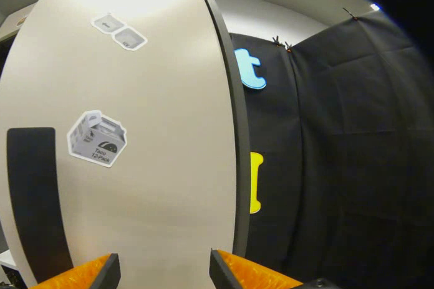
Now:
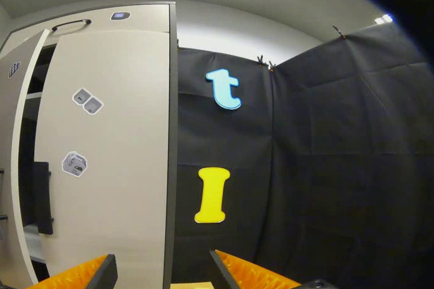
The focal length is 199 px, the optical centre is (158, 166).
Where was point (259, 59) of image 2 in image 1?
[275, 39]
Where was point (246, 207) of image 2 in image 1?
[281, 194]
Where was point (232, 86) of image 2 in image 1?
[254, 66]
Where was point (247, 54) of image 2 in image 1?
[262, 35]
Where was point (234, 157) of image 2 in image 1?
[265, 141]
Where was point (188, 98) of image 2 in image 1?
hidden
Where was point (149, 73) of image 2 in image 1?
[192, 27]
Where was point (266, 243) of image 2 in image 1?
[302, 231]
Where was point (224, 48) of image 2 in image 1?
[237, 30]
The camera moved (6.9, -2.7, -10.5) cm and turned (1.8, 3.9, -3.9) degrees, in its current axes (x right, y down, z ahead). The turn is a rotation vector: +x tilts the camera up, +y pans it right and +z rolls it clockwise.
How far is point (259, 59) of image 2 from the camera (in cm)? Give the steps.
Same point in image 1: (275, 39)
Lens distortion: too large to triangulate
Depth ≈ 114.0 cm
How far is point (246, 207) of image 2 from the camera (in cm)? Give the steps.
Same point in image 1: (281, 194)
Lens distortion: too large to triangulate
Depth ≈ 105.3 cm
